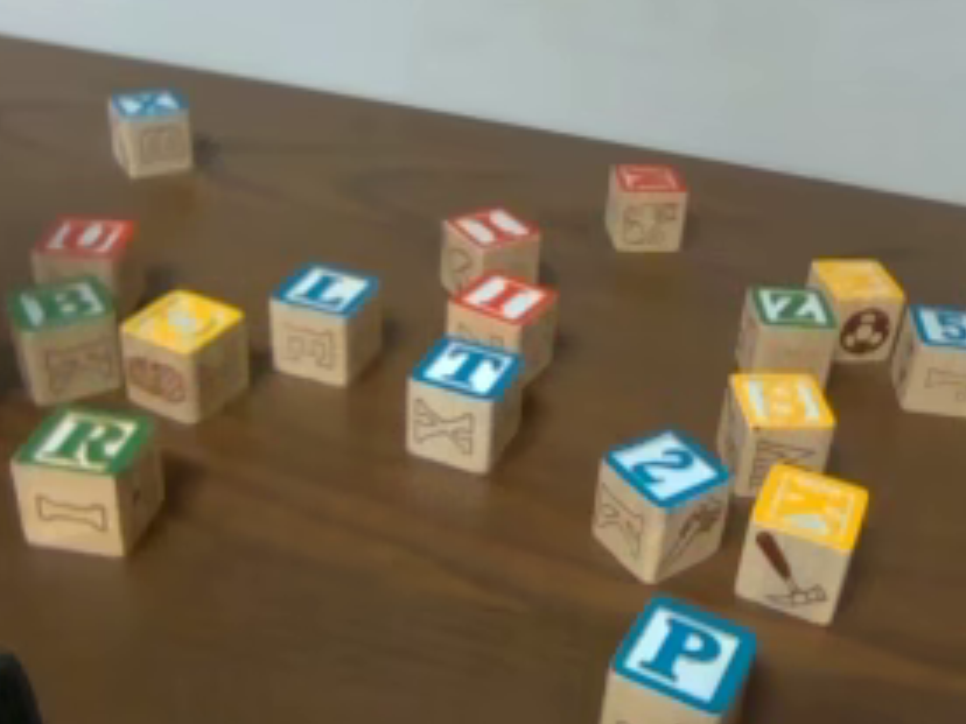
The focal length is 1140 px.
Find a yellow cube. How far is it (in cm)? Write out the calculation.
Position in the image: (183, 341)
Edge pixels: (185, 292), (185, 421)
Size in the image = 421 - 292 = 129 px
Real size ≈ 4.4 cm
Distance = focal length * real size / size in the image = 1140 * 4.4 / 129 = 38.9 cm
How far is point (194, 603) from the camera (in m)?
0.32
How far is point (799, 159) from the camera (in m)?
0.61
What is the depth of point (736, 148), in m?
0.62
